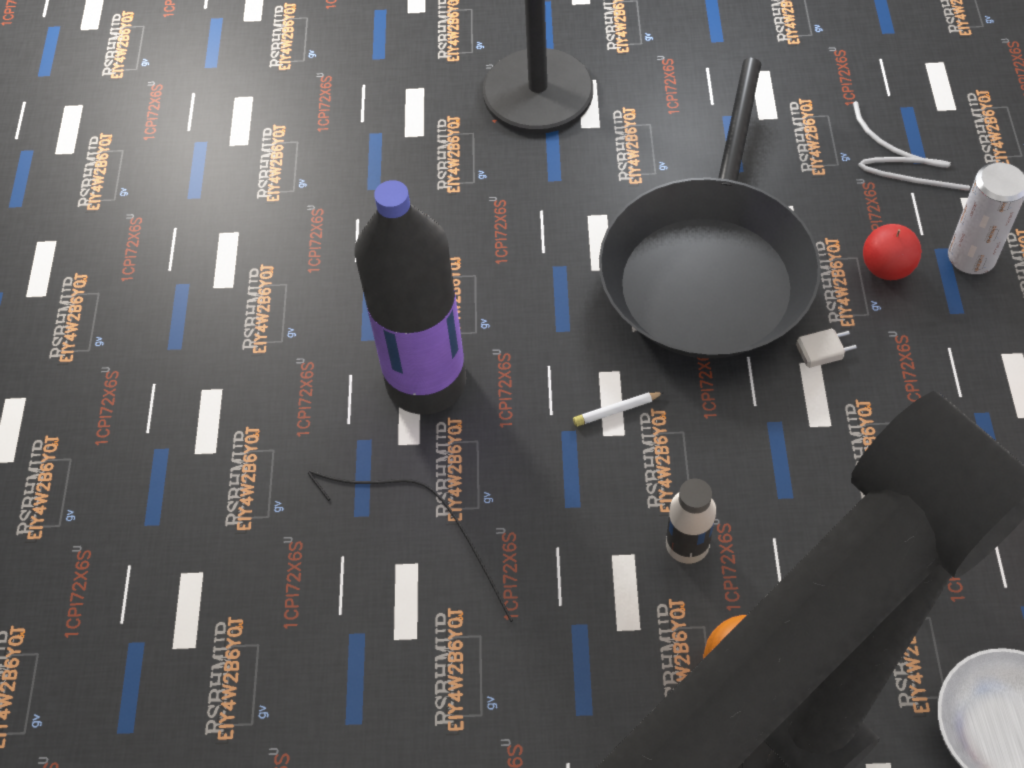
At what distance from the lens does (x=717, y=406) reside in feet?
4.630

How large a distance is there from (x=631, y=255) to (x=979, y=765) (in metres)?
0.648

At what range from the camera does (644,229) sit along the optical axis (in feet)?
4.999

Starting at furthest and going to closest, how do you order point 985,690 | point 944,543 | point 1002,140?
point 1002,140
point 985,690
point 944,543

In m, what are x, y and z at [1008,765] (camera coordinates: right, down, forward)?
(0.445, 0.342, 1.198)

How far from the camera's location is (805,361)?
142.8 centimetres

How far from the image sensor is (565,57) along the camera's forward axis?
167.0 cm

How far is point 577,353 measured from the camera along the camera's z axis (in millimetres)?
1454

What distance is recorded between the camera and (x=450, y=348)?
1346 mm

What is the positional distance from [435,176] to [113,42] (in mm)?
492

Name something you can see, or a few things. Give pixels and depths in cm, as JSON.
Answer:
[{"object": "bottle", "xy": [691, 522], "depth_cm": 124.9}, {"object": "can", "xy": [987, 218], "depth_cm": 140.2}]

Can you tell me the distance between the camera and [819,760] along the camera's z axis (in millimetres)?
1037

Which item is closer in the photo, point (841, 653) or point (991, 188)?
point (841, 653)

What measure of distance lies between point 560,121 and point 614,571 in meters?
0.585

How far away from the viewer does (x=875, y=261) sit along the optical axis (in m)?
1.455

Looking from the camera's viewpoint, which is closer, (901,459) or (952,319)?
(901,459)

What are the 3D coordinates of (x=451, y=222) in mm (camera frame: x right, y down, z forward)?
(-71, -188, 1557)

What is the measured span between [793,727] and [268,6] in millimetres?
1184
